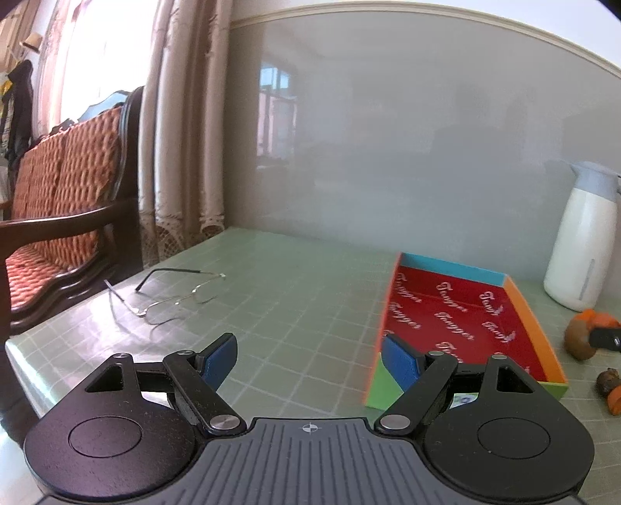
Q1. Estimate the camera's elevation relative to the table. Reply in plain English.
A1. It's 18.5 centimeters up.

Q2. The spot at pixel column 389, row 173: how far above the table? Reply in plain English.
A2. It's 15.5 centimeters up.

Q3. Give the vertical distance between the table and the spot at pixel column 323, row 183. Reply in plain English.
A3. Its height is 11.5 centimeters.

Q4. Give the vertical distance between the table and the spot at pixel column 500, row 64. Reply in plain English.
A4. It's 43.9 centimeters up.

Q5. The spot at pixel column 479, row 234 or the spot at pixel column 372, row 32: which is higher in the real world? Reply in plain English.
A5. It's the spot at pixel column 372, row 32.

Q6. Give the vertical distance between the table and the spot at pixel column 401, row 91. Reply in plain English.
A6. It's 33.2 centimeters up.

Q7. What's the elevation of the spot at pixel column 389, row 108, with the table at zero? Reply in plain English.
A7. It's 29.2 centimeters up.

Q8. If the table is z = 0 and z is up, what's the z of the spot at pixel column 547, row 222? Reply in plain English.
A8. Its height is 13.1 centimeters.

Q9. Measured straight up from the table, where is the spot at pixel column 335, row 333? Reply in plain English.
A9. Its height is 0.0 centimeters.

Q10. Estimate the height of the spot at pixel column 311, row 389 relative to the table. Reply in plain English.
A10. Its height is 0.0 centimeters.

